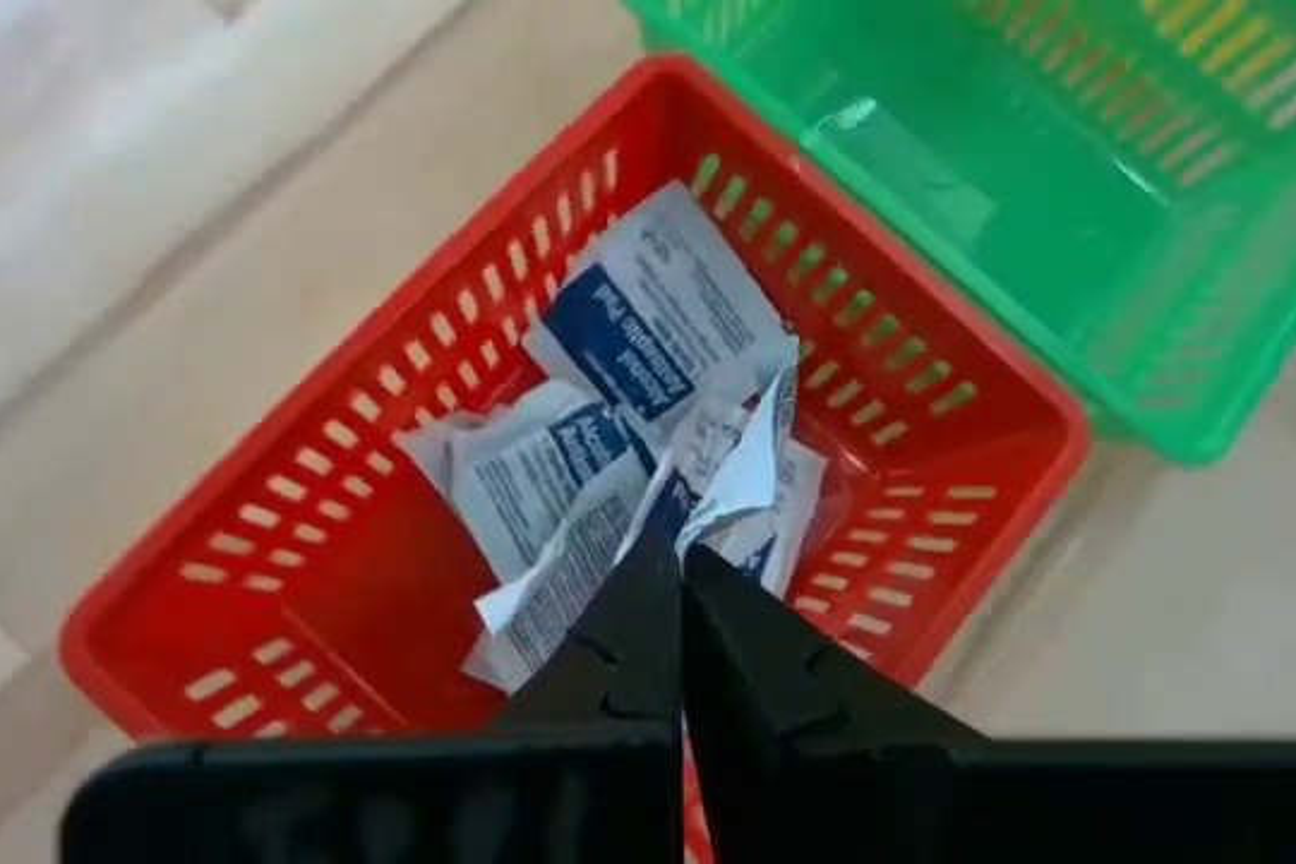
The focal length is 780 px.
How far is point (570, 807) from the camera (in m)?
0.036
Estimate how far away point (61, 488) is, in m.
0.180
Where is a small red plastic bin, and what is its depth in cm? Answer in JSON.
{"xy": [279, 622], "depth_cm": 17.3}
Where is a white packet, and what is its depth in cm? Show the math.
Location: (663, 320)
Opposite edges: (593, 251), (699, 390)
Apparent size = sqrt((699 - 593)**2 + (390 - 251)**2) = 175 px
Real size ~ 4.0 cm
Distance = focal length * real size / apparent size = 780 * 4.0 / 175 = 17.8 cm
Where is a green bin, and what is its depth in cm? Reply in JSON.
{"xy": [1112, 147], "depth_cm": 21.7}
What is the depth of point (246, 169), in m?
0.196
